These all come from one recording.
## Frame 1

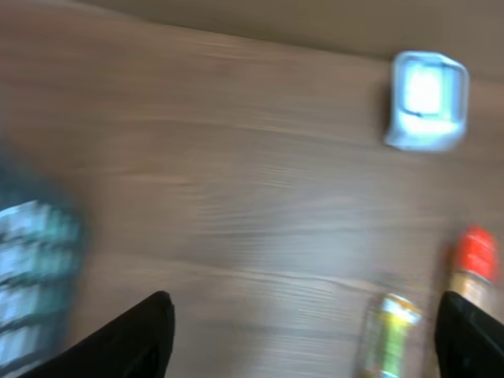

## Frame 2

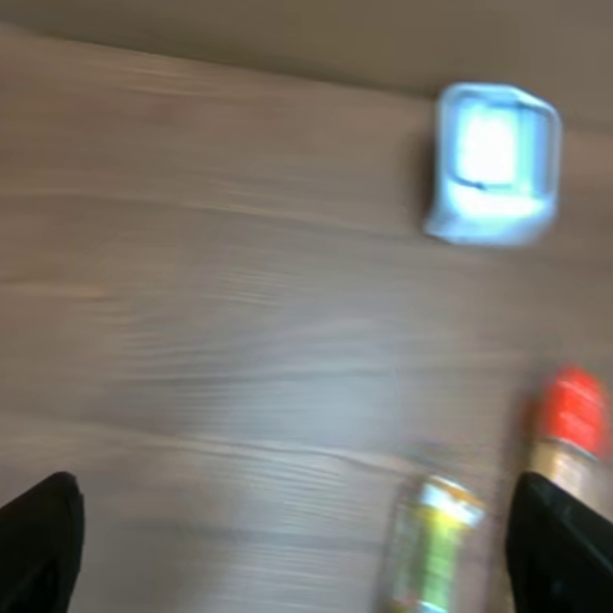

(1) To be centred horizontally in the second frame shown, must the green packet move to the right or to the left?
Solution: left
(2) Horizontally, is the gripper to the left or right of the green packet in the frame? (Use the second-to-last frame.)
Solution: left
